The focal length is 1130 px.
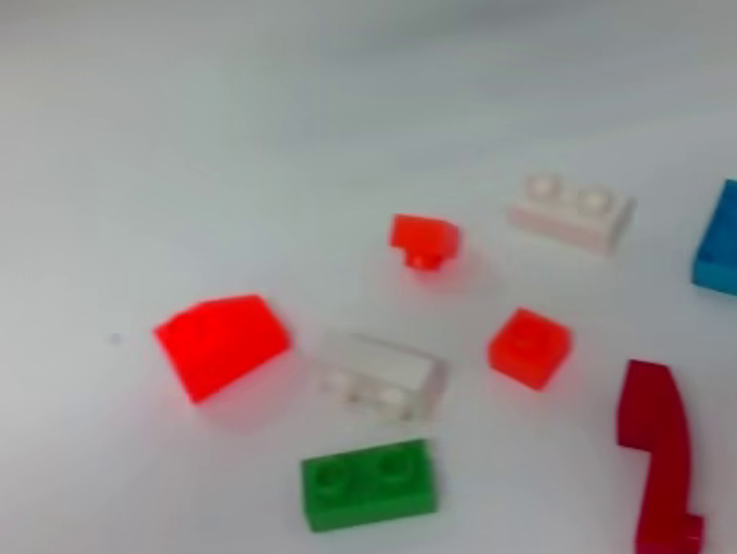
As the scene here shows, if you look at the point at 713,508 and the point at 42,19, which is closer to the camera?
the point at 713,508

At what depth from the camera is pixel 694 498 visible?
0.868ft

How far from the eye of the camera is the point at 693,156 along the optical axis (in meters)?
0.33

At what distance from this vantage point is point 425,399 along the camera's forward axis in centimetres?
28.6

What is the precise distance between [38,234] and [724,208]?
209 mm

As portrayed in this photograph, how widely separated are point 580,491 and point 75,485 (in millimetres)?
130

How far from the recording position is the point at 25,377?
325 mm

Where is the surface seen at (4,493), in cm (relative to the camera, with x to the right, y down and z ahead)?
(-9.6, 5.7, 30.1)

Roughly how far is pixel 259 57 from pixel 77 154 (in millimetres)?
72

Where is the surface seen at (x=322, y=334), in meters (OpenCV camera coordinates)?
(-0.013, 0.016, 0.315)

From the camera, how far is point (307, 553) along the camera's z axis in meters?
0.27

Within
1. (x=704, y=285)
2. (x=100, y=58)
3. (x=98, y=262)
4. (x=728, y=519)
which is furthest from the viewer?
(x=100, y=58)

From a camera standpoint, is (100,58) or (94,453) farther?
(100,58)

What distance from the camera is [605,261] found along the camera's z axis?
31.3cm

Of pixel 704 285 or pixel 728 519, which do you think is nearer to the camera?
pixel 728 519

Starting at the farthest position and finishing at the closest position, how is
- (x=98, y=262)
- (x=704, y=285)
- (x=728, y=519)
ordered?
(x=98, y=262)
(x=704, y=285)
(x=728, y=519)

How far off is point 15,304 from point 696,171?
20.5cm

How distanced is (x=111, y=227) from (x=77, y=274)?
20mm

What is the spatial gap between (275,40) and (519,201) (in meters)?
0.13

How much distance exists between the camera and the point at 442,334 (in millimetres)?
308

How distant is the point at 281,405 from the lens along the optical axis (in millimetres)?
302

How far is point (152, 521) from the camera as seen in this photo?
0.29 m

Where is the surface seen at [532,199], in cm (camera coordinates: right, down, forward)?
(4.6, -2.2, 32.2)
